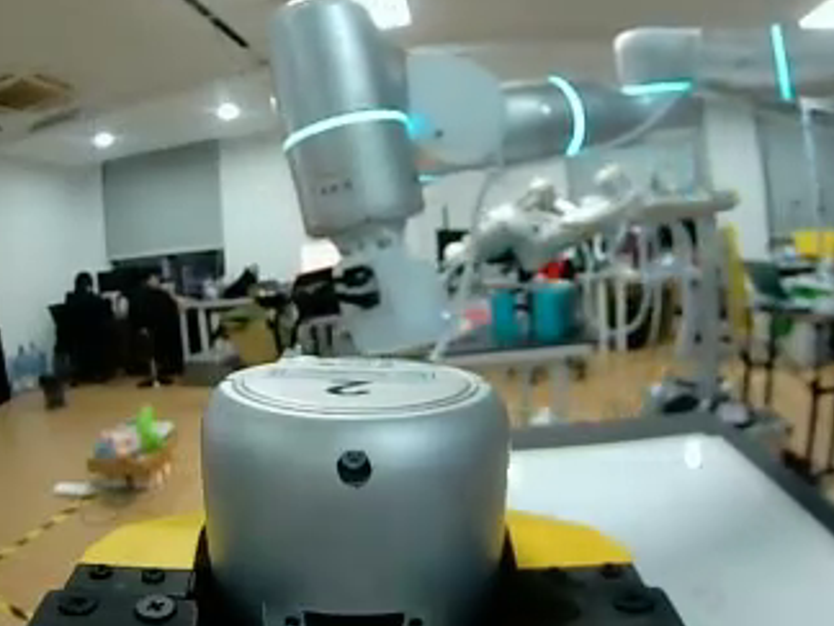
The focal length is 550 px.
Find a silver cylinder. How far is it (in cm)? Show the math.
Position in the image: (338, 75)
Edge pixels: (286, 124), (406, 106)
Apparent span = sqrt((406 - 286)**2 + (124 - 106)**2) = 121 px
Physical span ~ 9.2 cm
Distance from the camera = focal length * physical span / apparent span = 550 * 9.2 / 121 = 41.8 cm
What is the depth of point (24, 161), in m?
4.737
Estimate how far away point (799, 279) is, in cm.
349.5
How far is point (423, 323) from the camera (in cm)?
39.4
